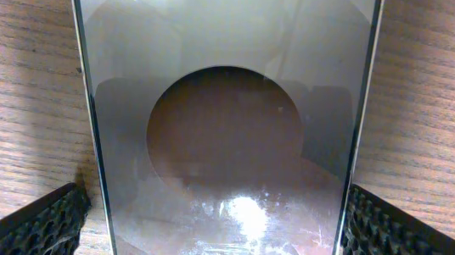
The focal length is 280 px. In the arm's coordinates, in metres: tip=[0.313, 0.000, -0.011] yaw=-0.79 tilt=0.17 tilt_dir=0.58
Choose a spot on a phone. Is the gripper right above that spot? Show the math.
Phone: pixel (228, 35)
Spot straight below the gripper: (209, 200)
Gap right in the picture: about 0.005 m
Gap up in the picture: about 0.056 m
Picture right, in the arm's axes = (cos(yaw), sin(yaw)) = (cos(-0.79), sin(-0.79)) = (0.704, -0.710)
Picture up, in the arm's axes = (-sin(yaw), cos(yaw)) = (0.710, 0.704)
Move = gap right * picture right + gap up * picture up = 0.005 * (0.704, -0.710) + 0.056 * (0.710, 0.704) = (0.043, 0.036) m
Goal = tip + move = (0.313, 0.000) + (0.043, 0.036) = (0.356, 0.036) m
Distance to move = sqrt(0.043^2 + 0.036^2) = 0.056 m
Lined up (within 0.02 m)? 0.056 >= 0.02, so no
